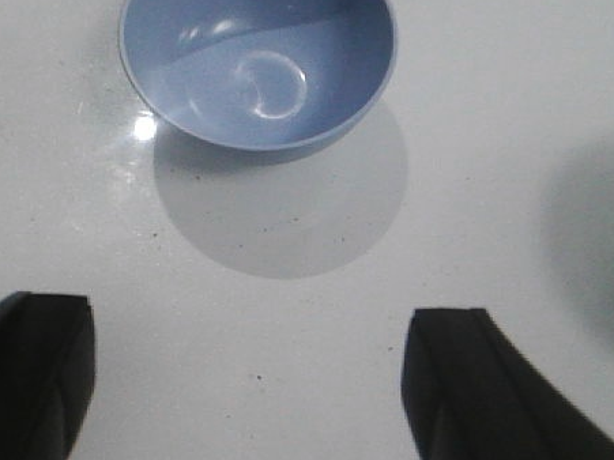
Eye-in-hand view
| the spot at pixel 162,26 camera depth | 14 inches |
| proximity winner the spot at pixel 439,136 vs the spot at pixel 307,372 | The spot at pixel 307,372 |
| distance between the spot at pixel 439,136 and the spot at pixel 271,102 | 4 inches |
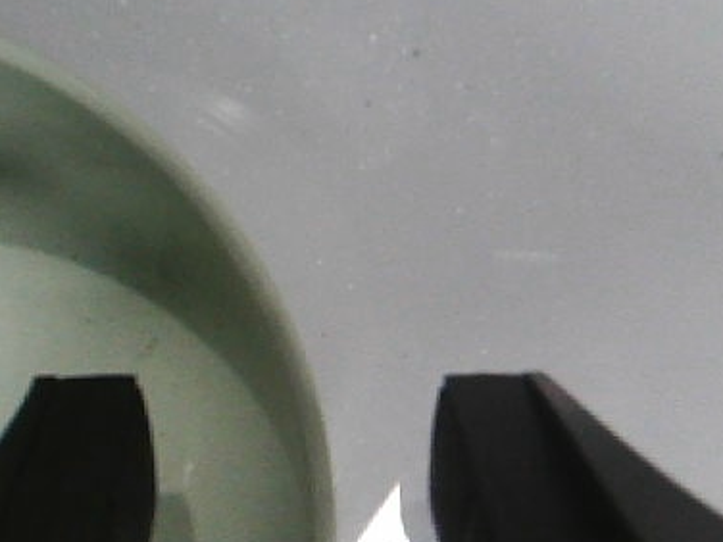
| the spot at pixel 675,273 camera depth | 7 inches |
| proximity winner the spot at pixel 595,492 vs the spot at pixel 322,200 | The spot at pixel 595,492 |
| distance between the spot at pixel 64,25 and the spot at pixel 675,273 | 5 inches |
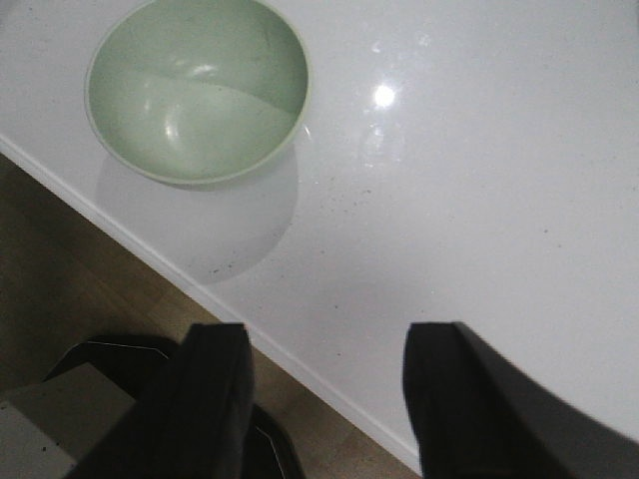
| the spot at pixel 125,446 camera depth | 3 inches |
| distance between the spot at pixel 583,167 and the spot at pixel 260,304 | 9 inches |
